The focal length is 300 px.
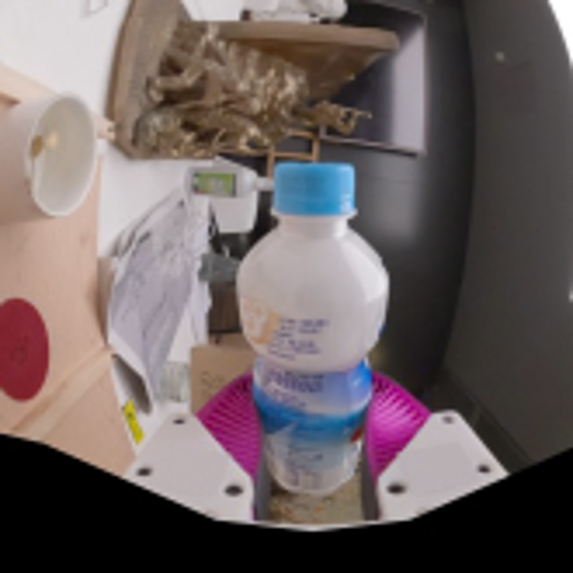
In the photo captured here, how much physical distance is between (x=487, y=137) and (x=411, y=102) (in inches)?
30.19

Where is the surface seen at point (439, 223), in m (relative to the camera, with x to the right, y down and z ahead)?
(1.345, -0.534, 2.400)

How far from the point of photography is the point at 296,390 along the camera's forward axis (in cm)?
10.8

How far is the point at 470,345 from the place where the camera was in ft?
7.69

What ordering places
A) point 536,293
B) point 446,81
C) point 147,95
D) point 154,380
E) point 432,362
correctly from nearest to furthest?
point 147,95
point 154,380
point 536,293
point 446,81
point 432,362

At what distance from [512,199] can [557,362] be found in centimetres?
128.4

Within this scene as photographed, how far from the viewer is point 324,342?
94 mm

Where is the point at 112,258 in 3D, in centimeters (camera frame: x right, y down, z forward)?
(-21.4, -2.8, 32.7)

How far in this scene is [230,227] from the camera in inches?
64.20

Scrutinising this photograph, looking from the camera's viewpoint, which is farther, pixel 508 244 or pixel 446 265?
pixel 446 265

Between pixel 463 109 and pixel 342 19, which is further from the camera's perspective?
pixel 463 109

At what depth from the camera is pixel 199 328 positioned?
0.89m

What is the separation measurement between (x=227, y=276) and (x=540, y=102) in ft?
7.58

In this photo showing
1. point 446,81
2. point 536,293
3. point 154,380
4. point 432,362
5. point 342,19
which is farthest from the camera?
point 432,362

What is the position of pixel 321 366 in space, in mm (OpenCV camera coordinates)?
(11, 27, 99)

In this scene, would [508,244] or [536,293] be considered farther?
[508,244]

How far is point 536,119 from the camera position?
4.321 ft

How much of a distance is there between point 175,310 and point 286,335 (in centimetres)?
56.9

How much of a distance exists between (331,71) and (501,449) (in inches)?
102.41

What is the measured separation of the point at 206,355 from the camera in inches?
31.37

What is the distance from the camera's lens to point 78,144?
172mm

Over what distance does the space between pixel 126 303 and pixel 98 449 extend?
22.1 cm

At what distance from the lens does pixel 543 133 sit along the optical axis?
1.28 m
